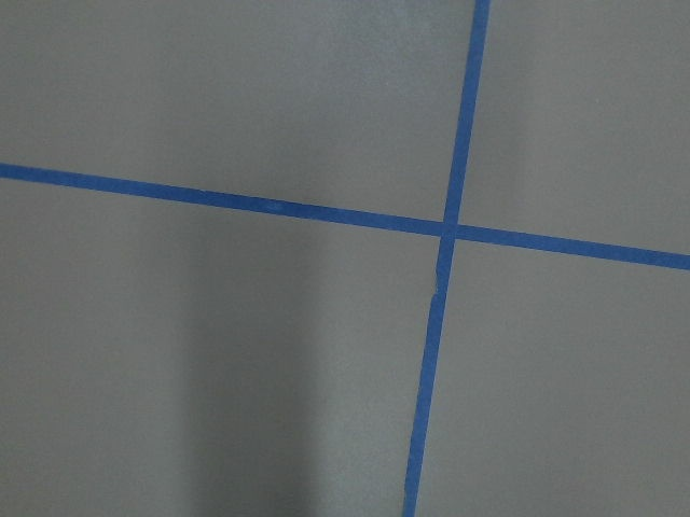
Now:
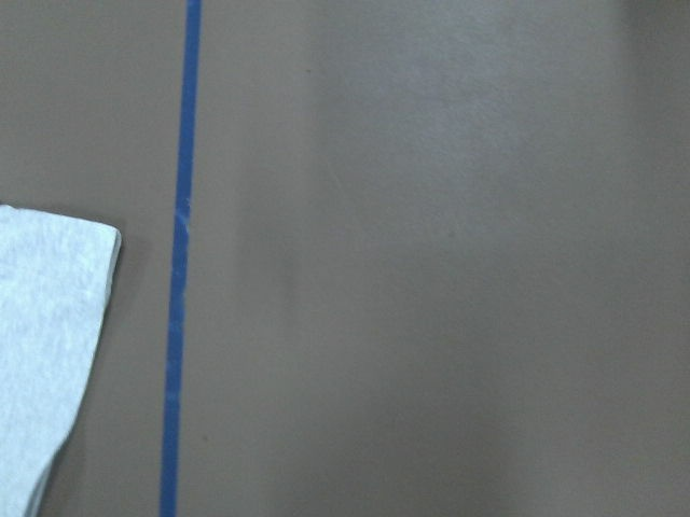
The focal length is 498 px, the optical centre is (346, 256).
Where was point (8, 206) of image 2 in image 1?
out of view
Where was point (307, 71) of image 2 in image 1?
out of view
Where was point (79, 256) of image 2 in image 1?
out of view
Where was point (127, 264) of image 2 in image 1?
out of view
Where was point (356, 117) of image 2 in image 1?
out of view
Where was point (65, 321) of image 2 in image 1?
out of view
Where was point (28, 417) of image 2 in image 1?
out of view
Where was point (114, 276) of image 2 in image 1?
out of view
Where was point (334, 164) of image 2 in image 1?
out of view
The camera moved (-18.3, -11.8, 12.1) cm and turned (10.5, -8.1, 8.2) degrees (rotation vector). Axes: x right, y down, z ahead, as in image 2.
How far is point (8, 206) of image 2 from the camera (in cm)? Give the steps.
Match in image 1: out of view, so can't triangulate
Depth ~ 32.0 cm
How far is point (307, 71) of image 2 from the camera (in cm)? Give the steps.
Match in image 1: out of view, so can't triangulate
Depth ~ 29.6 cm
